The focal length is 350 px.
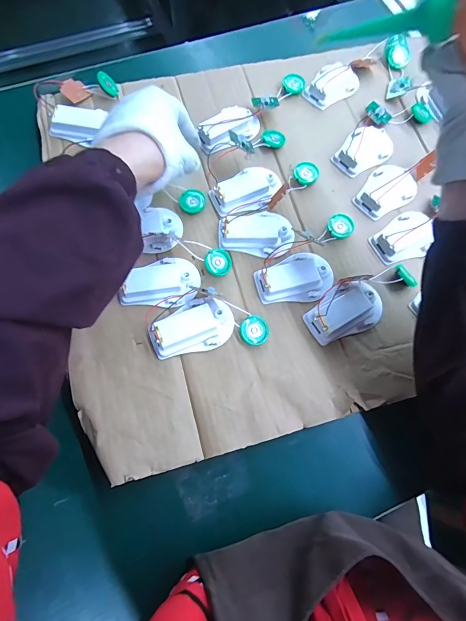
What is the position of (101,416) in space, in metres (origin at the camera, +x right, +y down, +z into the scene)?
(-0.112, 0.091, 0.304)

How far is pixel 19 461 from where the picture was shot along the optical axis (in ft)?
0.659

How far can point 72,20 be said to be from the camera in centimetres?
147.1

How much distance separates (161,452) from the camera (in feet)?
0.983

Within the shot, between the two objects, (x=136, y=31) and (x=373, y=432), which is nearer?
(x=373, y=432)

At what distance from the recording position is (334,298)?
358mm

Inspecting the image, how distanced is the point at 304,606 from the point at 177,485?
0.480 ft

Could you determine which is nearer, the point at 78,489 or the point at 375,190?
the point at 78,489

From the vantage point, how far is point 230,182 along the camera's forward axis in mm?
392

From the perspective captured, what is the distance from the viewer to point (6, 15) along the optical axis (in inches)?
52.72

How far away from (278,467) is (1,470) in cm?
21.7

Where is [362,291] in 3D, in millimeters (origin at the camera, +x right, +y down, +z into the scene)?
(128, -19, 353)

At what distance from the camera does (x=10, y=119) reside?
1.403 feet

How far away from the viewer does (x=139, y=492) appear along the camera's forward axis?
0.308 m

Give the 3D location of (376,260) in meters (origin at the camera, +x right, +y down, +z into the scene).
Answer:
(0.154, -0.053, 0.381)

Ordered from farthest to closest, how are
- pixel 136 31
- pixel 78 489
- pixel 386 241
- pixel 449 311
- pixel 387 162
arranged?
1. pixel 136 31
2. pixel 387 162
3. pixel 386 241
4. pixel 78 489
5. pixel 449 311

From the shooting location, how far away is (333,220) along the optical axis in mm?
386

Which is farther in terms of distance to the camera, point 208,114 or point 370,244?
point 208,114

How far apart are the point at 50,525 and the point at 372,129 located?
0.527 m

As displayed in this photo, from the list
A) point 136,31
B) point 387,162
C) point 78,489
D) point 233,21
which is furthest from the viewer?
point 233,21

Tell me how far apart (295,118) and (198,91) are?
0.126m

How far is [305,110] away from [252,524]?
463 mm

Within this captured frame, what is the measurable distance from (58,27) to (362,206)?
1.723 m
